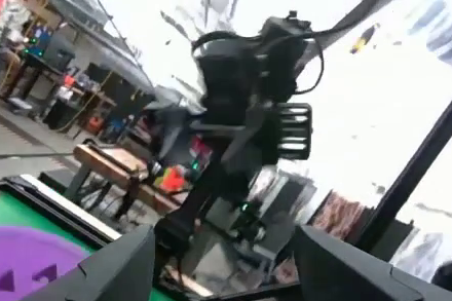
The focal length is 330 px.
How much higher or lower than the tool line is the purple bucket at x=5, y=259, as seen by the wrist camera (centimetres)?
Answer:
In the wrist camera image, the vertical offset of the purple bucket at x=5, y=259 from the gripper's pointing line is 13.4 cm down.
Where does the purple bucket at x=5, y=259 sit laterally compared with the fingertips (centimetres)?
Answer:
The left-right offset of the purple bucket at x=5, y=259 with respect to the end effector is 20.9 cm to the left.
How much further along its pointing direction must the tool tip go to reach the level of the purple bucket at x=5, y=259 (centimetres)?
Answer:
For the fingertips to be even with the purple bucket at x=5, y=259, the arm must advance 19.6 cm.
